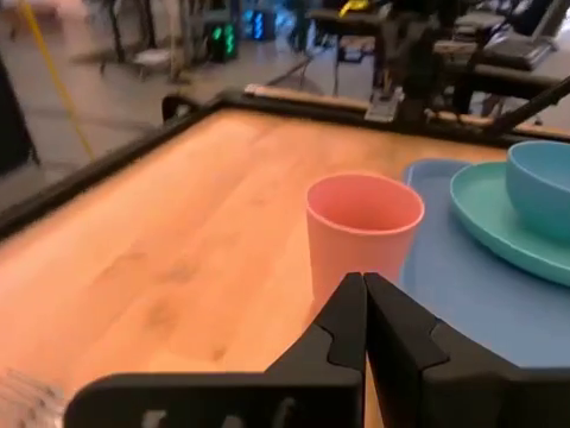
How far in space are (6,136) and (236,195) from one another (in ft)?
6.872

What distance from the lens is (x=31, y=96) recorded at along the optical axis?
3.108m

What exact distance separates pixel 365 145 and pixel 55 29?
15.564 ft

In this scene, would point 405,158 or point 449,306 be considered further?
point 405,158

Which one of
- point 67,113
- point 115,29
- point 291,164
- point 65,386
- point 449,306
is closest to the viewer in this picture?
point 65,386

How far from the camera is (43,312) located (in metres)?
0.310

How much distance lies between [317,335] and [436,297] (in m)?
0.284

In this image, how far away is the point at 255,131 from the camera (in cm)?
64.2

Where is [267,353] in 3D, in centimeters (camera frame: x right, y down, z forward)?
(-1.2, 9.9, 27.4)

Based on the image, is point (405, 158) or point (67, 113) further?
point (67, 113)

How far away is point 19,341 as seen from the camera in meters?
0.286

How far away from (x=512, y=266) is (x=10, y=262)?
1.509 ft

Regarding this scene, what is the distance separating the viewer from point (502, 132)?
1.995ft

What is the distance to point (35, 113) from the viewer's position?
2825mm

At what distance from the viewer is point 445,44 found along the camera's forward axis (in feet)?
1.511

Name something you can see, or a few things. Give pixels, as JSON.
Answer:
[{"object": "cup", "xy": [363, 232]}]

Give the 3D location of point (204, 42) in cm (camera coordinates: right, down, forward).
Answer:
(-77.0, -167.0, 383.9)

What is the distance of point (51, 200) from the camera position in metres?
0.433
